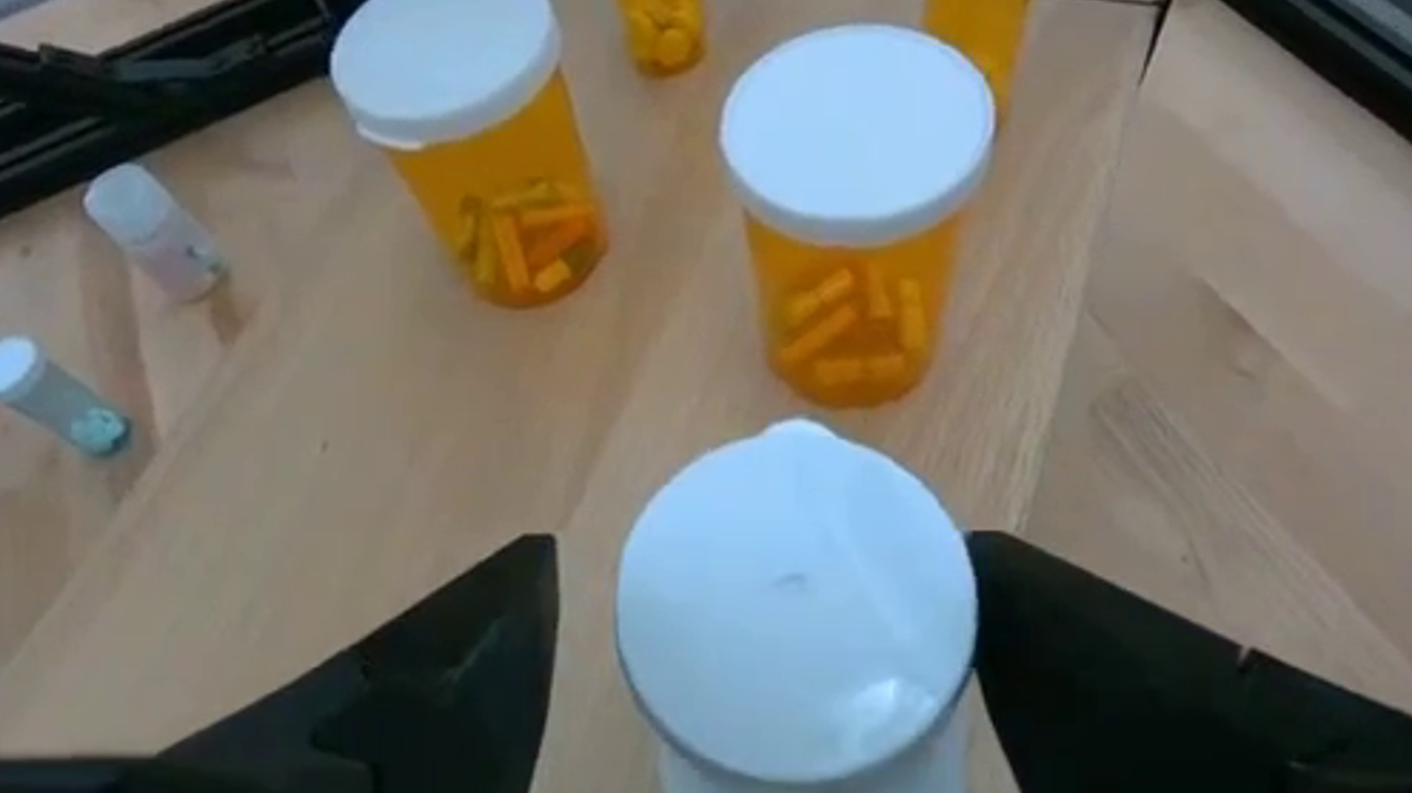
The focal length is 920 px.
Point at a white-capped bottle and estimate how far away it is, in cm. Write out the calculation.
Pixel: (794, 640)
Edges: (617, 644), (974, 644)
Apparent size = 974 - 617 = 357 px
True size ≈ 3.6 cm
Distance from the camera = focal length * true size / apparent size = 920 * 3.6 / 357 = 9.3 cm
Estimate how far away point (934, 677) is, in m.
0.090
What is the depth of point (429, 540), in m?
0.200
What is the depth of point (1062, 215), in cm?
21.5
